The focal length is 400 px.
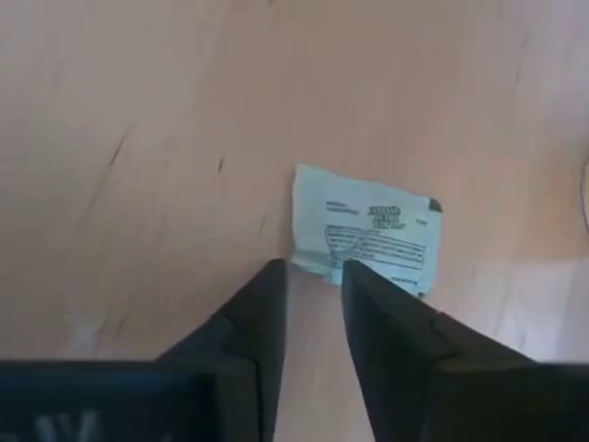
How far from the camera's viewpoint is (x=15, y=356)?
2.93 inches

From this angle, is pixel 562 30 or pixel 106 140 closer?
pixel 106 140

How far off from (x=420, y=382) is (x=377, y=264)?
6.3cm

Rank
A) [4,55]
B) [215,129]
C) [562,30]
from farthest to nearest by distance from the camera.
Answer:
1. [562,30]
2. [215,129]
3. [4,55]

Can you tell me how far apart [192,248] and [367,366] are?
0.047 meters

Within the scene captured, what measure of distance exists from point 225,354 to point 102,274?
0.126ft

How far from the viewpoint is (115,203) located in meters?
0.082

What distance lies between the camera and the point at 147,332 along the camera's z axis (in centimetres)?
8.8

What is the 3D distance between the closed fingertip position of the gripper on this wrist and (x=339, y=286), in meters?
0.011

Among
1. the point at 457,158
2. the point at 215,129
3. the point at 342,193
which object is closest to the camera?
the point at 215,129

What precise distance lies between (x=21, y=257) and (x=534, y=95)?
7.26 inches

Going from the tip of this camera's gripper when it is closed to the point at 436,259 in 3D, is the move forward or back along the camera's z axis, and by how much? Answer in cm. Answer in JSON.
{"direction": "forward", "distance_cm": 2.8}

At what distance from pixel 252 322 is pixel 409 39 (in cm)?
10.4

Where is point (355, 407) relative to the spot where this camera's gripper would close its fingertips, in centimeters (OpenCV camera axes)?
(1.4, 3.8, 1.2)

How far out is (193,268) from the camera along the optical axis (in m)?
0.092

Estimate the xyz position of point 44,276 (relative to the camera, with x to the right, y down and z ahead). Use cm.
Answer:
(-5.0, 1.1, 7.6)

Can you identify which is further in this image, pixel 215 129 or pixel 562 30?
pixel 562 30

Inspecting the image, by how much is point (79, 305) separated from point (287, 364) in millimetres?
55

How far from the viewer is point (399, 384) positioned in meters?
0.069

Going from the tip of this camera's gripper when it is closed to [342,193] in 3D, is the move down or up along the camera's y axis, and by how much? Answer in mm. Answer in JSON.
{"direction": "up", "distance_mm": 26}

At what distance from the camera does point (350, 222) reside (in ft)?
0.382

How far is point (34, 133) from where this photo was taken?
0.245 feet

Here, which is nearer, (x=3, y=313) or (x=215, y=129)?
(x=3, y=313)

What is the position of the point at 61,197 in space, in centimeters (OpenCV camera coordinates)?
(-4.7, -0.5, 7.7)

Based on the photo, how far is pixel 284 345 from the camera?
0.101m

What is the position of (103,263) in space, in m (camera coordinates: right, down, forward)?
(-0.041, 0.009, 0.082)

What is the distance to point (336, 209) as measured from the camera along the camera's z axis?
11.4cm
